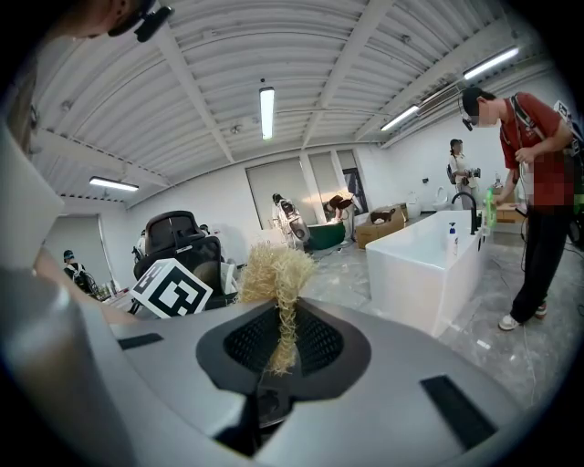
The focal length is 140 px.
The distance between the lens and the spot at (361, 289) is 138.3 centimeters.
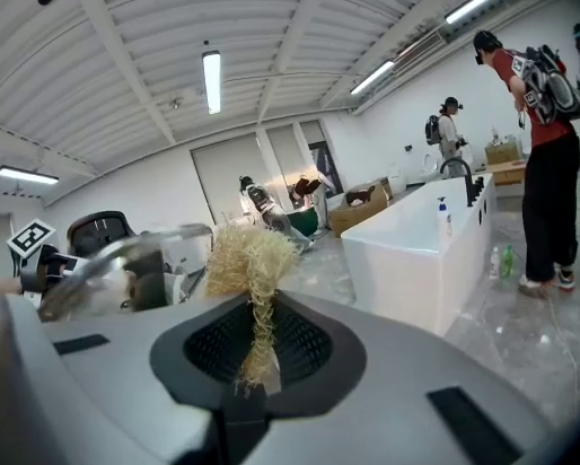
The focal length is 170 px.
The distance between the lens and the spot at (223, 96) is 217.4 centimeters.
